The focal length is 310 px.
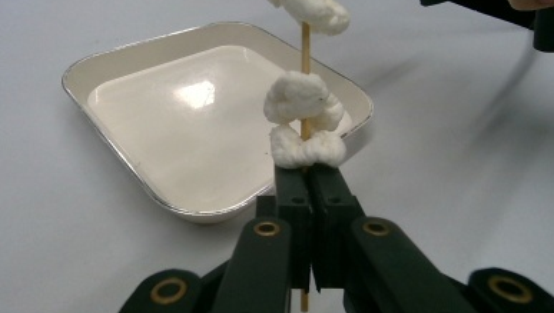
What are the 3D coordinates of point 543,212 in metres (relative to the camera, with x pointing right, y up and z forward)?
(0.151, -0.032, 0.179)

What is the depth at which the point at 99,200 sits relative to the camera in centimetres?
14.5

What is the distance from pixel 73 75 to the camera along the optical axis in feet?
0.601

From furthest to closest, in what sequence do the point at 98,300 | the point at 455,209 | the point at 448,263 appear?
the point at 455,209 > the point at 448,263 > the point at 98,300

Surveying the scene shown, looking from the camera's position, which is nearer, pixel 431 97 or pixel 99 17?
pixel 431 97

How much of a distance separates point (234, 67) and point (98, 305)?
0.180 meters

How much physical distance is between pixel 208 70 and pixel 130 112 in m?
0.068

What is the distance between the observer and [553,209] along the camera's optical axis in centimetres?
18.1

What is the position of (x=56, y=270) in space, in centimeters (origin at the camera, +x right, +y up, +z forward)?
(-8.9, -4.6, 12.1)

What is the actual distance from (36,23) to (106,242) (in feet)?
0.748

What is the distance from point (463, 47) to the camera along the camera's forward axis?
328 millimetres

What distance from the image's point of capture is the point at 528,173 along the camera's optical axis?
0.200 m

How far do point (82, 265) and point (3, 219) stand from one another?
4.5 centimetres

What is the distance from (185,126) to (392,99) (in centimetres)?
15.7

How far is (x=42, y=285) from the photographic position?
116mm

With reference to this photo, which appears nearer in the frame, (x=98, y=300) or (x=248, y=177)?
(x=98, y=300)

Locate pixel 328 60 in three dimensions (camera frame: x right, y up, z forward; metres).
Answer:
(0.045, 0.084, 0.273)

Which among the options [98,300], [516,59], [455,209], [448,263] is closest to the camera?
[98,300]

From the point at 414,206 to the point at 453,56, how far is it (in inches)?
8.40

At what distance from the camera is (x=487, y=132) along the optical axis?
227mm

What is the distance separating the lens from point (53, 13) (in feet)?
0.877

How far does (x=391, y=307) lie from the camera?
0.045 m
